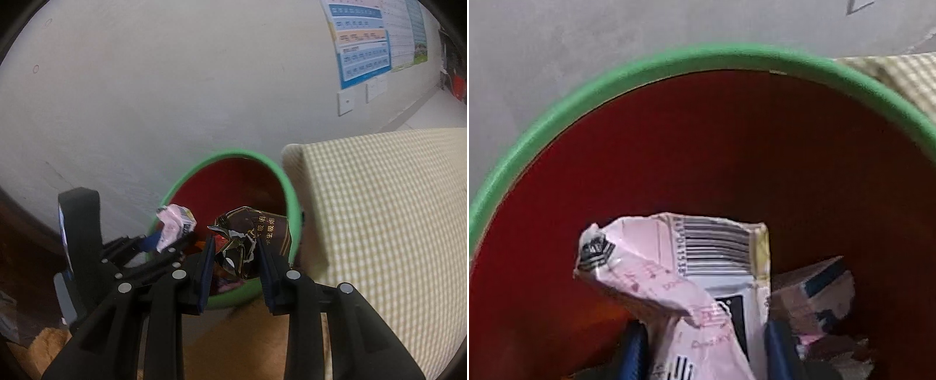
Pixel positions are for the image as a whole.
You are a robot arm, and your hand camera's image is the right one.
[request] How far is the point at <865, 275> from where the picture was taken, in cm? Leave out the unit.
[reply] 25.7
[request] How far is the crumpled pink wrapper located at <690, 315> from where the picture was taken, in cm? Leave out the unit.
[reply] 9.6
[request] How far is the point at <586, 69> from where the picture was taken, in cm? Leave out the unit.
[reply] 33.1
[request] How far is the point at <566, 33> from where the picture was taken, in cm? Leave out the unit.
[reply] 29.6
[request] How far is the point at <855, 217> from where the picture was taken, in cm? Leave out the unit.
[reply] 24.7
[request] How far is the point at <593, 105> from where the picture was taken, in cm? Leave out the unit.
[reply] 21.1
